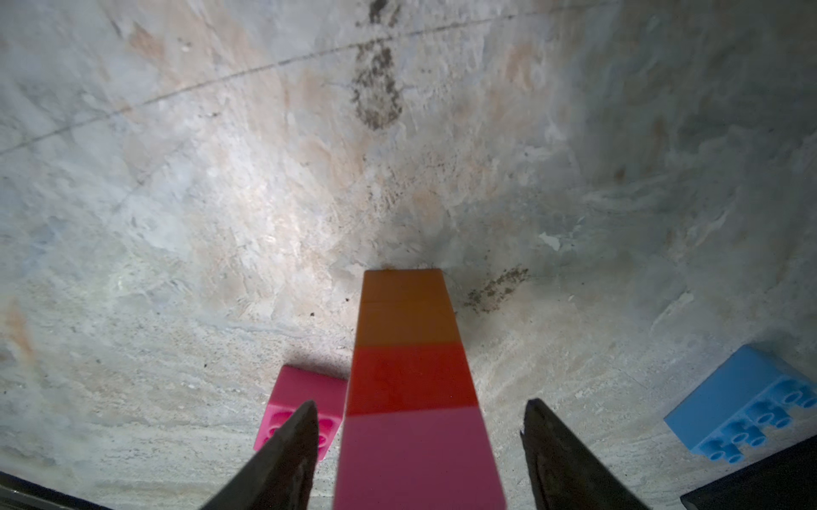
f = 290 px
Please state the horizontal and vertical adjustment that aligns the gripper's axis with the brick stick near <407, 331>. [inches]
left 0.1 inches, up 1.1 inches
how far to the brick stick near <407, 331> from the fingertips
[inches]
1.1 inches
